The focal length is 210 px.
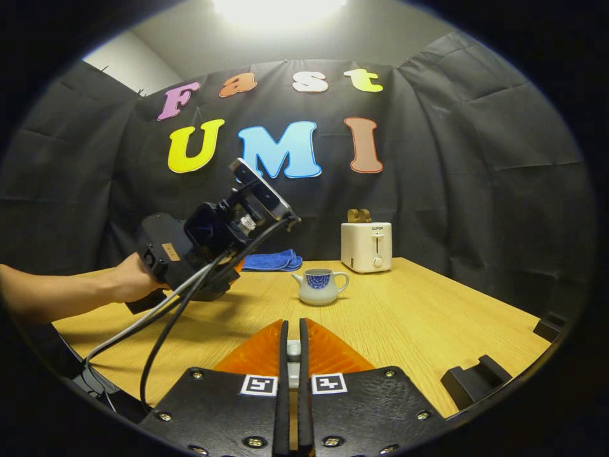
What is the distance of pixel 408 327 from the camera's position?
0.243 meters

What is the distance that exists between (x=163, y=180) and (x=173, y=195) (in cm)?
10.4

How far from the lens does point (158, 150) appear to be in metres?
0.733

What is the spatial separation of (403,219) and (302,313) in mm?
659

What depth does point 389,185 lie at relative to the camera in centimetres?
79.4

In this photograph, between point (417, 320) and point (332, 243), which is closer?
point (417, 320)

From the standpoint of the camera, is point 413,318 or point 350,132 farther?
point 350,132

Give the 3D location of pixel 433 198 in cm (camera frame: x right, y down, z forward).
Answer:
(53.8, -14.4, 70.6)

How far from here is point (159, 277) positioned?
0.162 m

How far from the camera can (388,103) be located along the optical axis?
785 mm

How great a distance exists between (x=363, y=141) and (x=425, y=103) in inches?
18.52

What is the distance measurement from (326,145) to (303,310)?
2.383 feet

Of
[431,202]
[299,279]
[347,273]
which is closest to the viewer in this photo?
[299,279]

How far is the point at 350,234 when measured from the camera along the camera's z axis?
621 millimetres

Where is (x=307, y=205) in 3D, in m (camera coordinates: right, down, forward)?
(0.014, -0.100, 0.788)

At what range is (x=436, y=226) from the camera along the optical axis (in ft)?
2.284

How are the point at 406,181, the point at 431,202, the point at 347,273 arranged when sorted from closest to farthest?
the point at 347,273 → the point at 431,202 → the point at 406,181

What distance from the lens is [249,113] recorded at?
0.791 metres

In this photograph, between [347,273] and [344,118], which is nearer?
[347,273]

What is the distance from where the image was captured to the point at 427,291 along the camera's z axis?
37.9 cm

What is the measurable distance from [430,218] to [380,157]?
36.0 centimetres

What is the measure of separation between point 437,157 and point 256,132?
2.636ft

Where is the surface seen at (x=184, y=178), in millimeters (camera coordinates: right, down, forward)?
(-536, -260, 768)
